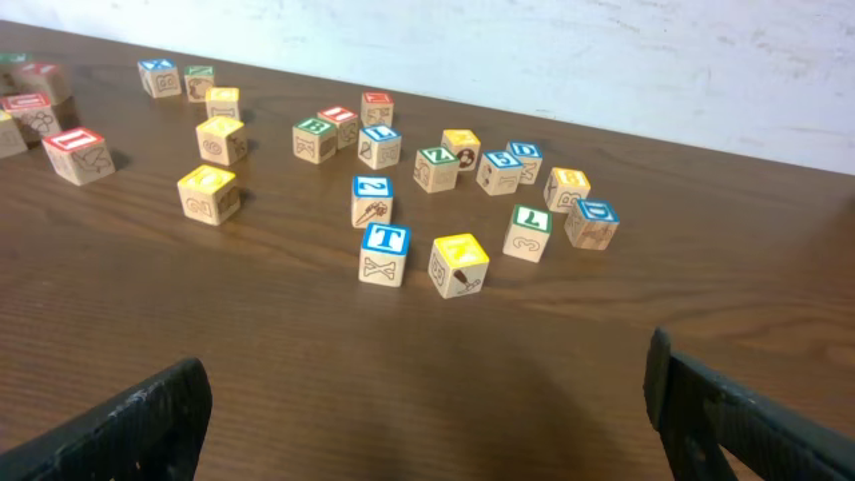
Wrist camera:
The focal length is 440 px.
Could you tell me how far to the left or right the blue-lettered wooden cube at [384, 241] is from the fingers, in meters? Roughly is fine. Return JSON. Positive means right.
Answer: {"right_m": -0.03}
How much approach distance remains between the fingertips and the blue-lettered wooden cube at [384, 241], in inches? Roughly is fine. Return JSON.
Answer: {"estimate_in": 7}
